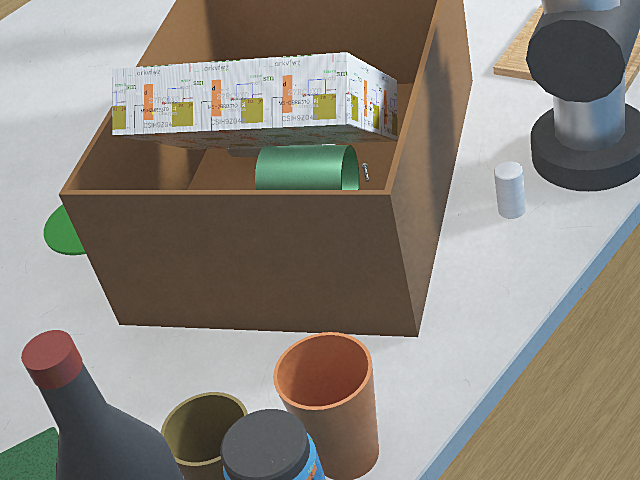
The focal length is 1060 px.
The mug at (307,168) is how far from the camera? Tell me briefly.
Close to 1032 millimetres.

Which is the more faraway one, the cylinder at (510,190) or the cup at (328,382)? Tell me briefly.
The cylinder, by depth.

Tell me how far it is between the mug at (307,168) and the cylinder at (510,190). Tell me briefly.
I'd say 198 millimetres.

